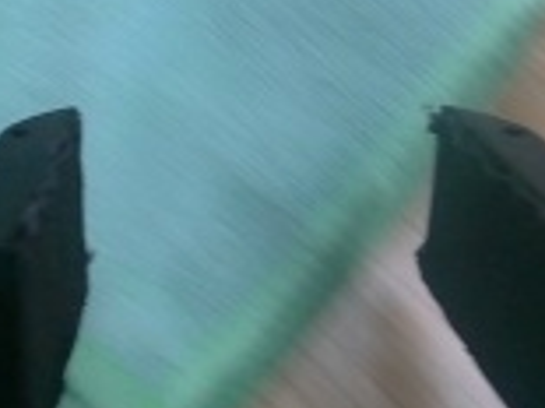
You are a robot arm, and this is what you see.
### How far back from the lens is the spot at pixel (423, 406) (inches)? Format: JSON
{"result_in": 5}

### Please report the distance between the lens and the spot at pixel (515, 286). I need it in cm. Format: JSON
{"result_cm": 8}

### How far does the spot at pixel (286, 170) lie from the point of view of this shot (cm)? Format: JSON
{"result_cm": 14}

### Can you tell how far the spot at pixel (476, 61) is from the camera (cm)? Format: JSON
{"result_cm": 13}

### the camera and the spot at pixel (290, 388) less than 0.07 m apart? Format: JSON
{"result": false}

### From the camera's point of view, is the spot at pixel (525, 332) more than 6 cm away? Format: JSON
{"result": true}

